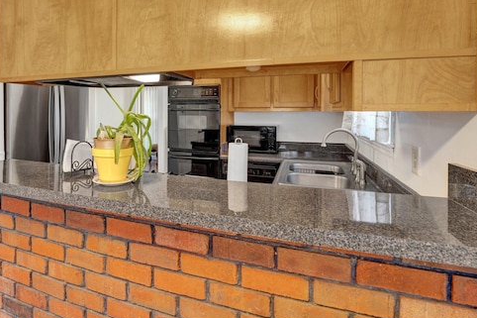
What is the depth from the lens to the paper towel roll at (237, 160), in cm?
240.2
